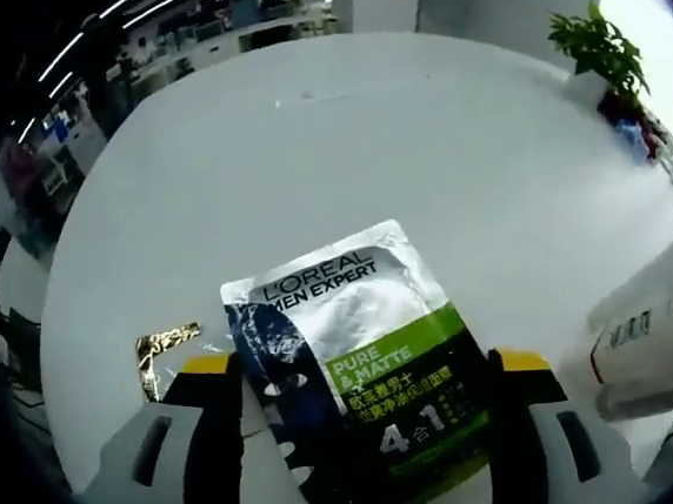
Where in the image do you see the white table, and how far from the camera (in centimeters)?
(344, 135), 21.7 centimeters

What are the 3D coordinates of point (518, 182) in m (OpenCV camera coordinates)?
(0.162, -0.062, 0.173)

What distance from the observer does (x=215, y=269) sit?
15.2 cm

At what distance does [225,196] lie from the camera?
0.188 metres

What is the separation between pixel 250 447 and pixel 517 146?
1.139 feet

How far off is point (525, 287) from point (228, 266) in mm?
194

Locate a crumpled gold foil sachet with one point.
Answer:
[150,348]

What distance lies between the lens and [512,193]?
0.546ft

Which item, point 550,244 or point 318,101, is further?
point 318,101

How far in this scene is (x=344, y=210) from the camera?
0.168 meters

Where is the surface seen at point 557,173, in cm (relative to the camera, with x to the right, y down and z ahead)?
(23.7, -8.6, 18.0)

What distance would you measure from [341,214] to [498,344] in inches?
5.06

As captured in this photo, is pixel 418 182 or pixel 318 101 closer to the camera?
pixel 418 182

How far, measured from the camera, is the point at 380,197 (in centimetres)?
17.1

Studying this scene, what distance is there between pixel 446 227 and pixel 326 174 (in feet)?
0.325

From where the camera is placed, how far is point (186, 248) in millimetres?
164

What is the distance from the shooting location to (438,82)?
0.296 meters

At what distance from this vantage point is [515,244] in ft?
0.464

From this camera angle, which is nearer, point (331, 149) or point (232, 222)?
point (232, 222)
